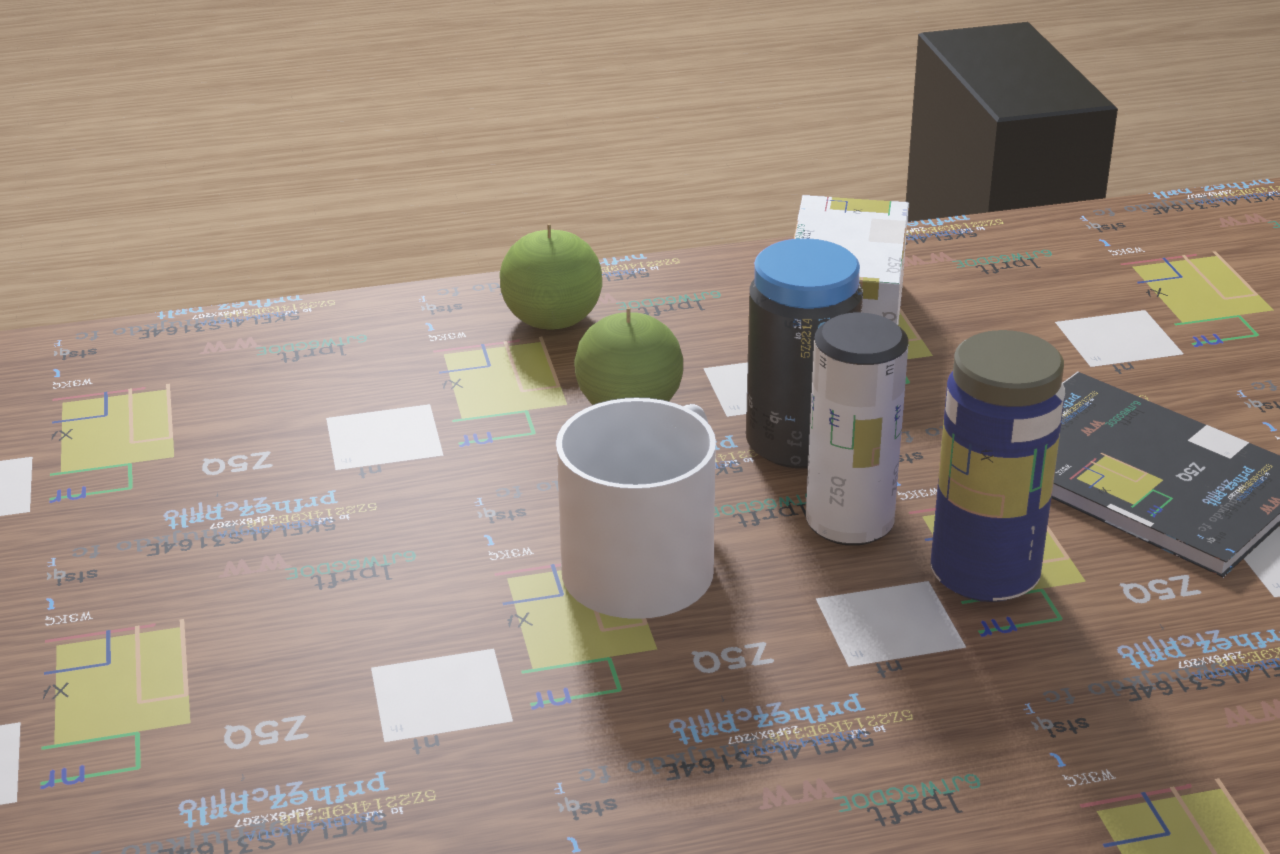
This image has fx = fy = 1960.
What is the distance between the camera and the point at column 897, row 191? Approximately 315 cm.
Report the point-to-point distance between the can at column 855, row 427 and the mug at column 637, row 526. Around 14 cm.
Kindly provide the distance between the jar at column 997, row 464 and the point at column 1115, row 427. Looks like 22 cm.
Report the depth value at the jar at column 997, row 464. 106 cm from the camera.
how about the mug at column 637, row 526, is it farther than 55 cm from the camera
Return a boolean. true
